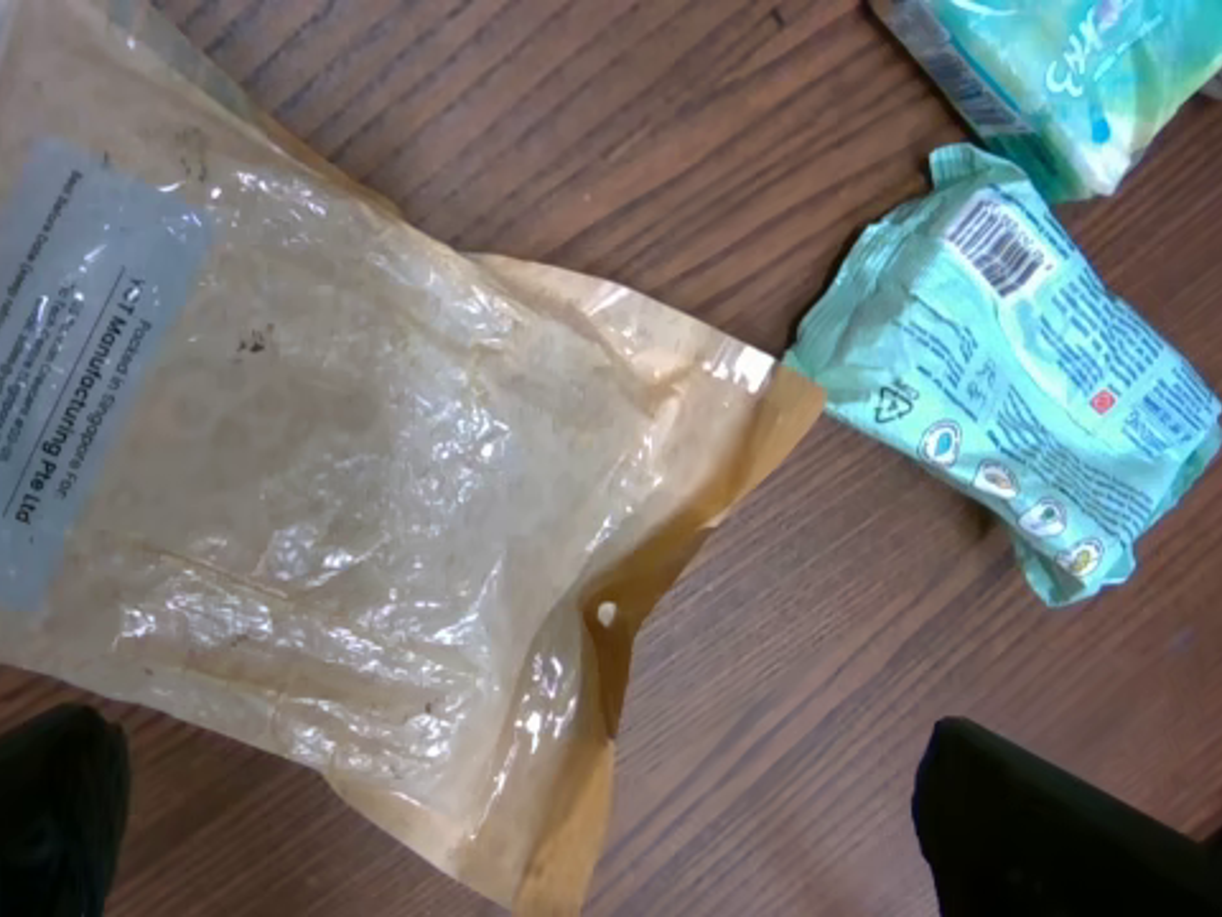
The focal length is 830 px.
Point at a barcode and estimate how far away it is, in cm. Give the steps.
Position in the image: (989, 238)
Opposite edges: (976, 267), (1023, 224)
Size in pixels = √((1023 − 976)² + (267 − 224)²) = 64 px
Real size ≈ 1.5 cm
Distance from the camera = focal length × real size / size in pixels = 830 × 1.5 / 64 = 19.5 cm
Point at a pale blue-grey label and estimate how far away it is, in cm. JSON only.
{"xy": [72, 284], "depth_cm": 14.1}
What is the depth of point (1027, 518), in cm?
21.7
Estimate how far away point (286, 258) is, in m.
0.152
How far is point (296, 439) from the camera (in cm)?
15.9
